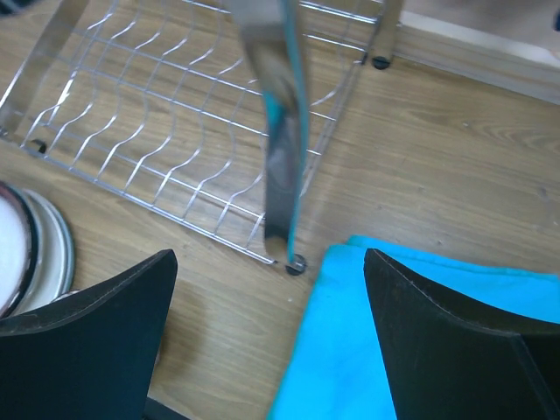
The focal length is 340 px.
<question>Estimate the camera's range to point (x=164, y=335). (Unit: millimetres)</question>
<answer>381</answer>
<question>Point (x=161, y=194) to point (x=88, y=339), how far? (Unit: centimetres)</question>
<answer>35.1</answer>
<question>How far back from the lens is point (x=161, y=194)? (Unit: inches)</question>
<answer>16.4</answer>
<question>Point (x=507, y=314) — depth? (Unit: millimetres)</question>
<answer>77</answer>
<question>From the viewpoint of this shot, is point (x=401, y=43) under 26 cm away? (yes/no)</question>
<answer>no</answer>
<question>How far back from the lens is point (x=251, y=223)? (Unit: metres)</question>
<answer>0.392</answer>
